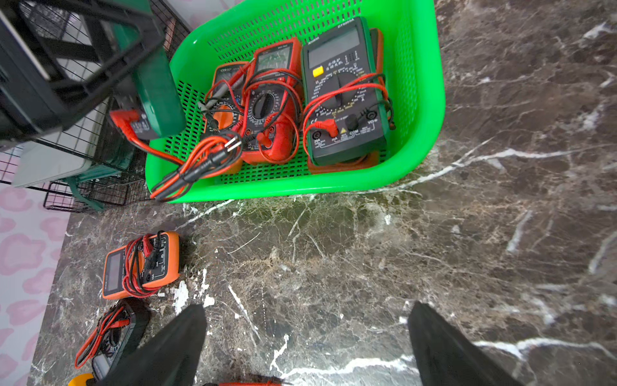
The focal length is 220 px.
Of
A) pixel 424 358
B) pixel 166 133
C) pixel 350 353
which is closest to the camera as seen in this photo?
pixel 424 358

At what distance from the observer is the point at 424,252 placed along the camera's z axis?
235mm

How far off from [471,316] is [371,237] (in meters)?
0.114

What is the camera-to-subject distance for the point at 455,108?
25.5 centimetres

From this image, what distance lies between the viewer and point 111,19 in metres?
0.137

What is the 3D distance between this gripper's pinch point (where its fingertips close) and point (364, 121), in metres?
0.167

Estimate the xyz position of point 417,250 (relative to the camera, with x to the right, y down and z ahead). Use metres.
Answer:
(0.123, 0.058, 0.238)

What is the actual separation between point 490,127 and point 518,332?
18.9cm

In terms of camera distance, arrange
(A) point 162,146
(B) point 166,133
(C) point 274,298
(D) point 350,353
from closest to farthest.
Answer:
(B) point 166,133 → (D) point 350,353 → (C) point 274,298 → (A) point 162,146

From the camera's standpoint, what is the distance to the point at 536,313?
19.1cm

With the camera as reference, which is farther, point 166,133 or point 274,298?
point 274,298

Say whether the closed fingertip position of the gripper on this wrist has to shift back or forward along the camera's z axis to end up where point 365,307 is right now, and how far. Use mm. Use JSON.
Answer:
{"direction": "forward", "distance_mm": 151}

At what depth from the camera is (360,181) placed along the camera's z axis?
0.182 meters

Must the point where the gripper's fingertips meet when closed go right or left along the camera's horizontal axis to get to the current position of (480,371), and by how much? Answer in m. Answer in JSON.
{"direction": "right", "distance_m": 0.048}

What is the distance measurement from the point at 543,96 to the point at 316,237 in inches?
11.18

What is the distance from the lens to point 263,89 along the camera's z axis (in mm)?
308

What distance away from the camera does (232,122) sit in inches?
13.36

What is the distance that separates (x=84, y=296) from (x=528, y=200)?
782 mm

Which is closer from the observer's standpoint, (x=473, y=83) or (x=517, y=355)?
(x=517, y=355)

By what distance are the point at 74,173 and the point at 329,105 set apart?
331 mm

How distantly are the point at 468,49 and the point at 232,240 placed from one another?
1.319 ft

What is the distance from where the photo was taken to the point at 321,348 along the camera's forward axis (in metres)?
0.255

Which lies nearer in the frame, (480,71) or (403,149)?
(403,149)

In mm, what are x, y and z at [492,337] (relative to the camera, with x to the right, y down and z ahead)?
(172, 124, 199)

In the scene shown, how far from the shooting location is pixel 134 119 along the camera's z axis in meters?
0.180

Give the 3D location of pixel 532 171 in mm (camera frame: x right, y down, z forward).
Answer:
(225, -20, 214)

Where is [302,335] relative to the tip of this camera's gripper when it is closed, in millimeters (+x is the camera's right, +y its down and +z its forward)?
(-4, 113, 172)
